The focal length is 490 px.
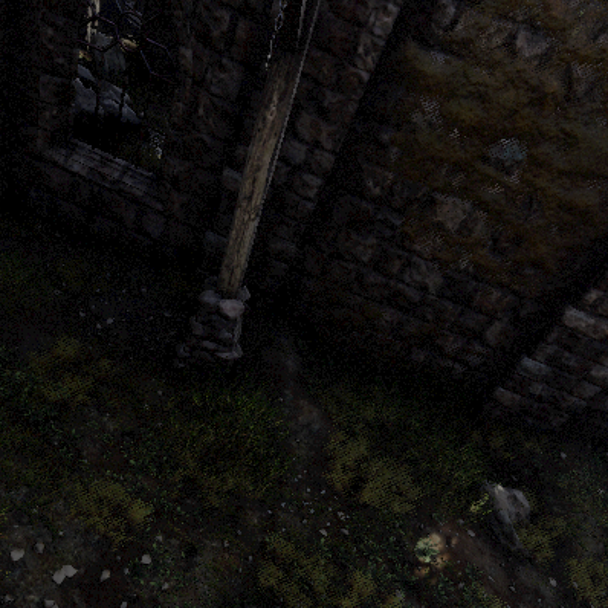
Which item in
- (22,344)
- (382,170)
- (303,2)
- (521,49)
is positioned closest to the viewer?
(303,2)

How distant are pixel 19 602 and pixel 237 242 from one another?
4169 mm

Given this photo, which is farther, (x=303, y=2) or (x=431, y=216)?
(x=431, y=216)

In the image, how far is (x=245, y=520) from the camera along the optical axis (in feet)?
17.3

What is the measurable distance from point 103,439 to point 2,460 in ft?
4.27

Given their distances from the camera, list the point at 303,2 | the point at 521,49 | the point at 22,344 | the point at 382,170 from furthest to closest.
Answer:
the point at 382,170
the point at 521,49
the point at 22,344
the point at 303,2

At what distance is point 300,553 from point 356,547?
77cm

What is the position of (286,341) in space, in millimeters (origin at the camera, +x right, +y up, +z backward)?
(-314, -630, -7738)

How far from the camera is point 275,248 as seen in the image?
753 centimetres

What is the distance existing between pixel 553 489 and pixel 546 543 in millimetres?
1181

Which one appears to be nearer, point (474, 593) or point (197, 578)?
point (197, 578)

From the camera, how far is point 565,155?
6.99 metres

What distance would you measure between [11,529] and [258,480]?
2786mm

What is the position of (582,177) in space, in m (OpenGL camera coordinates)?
(3.51, 1.53, -7.10)

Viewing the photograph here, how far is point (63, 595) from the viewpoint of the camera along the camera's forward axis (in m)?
3.56

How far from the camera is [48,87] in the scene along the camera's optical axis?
23.2 feet

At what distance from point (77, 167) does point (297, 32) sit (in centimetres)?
454

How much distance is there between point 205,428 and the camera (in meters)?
5.38

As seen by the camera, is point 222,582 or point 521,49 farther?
point 521,49

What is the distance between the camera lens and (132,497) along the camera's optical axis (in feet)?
15.9

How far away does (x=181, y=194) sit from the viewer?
7626mm

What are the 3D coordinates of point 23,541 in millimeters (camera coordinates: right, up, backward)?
(-2401, -2026, -3678)

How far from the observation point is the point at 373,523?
5.89 m
